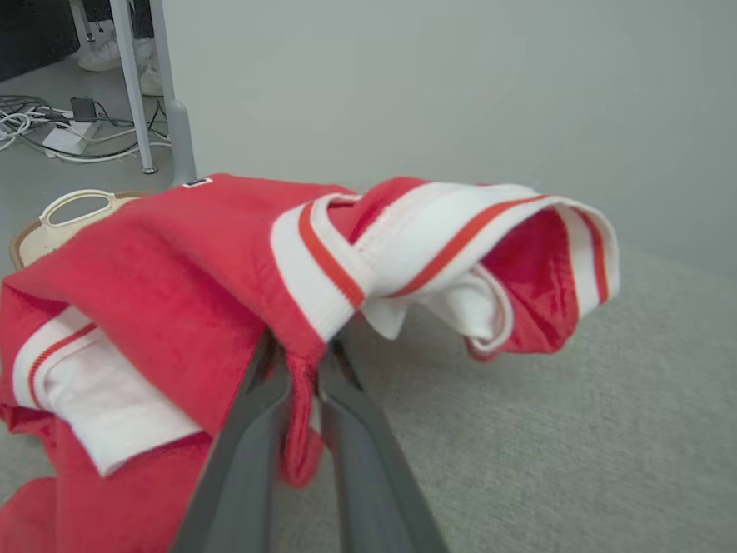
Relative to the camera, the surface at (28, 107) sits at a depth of 46.0 inches.
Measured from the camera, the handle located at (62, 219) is 24.5 inches away.
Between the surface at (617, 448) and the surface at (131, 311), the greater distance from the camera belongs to the surface at (617, 448).
